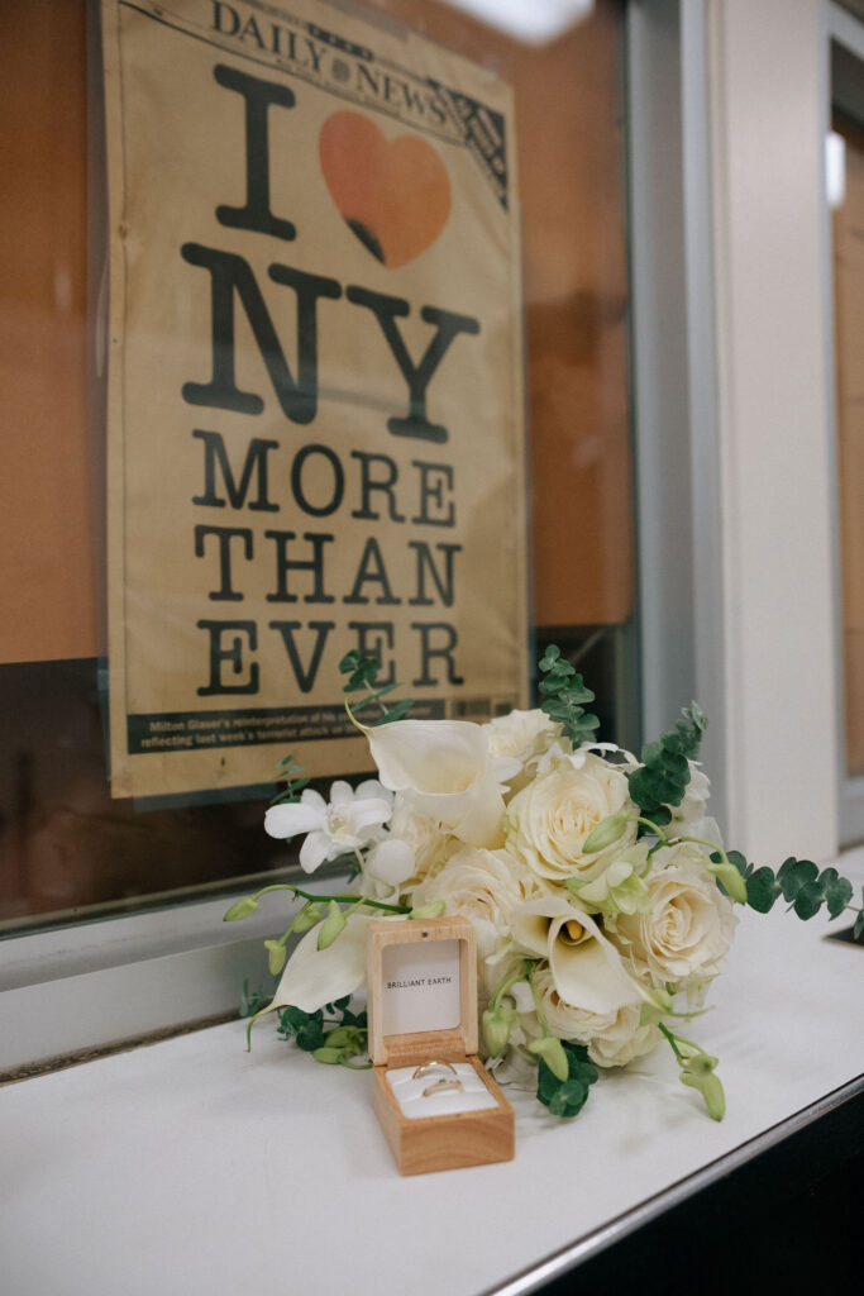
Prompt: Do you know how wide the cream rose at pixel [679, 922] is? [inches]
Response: 3.2 in

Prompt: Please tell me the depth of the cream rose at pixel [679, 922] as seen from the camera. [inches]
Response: 24.2 in

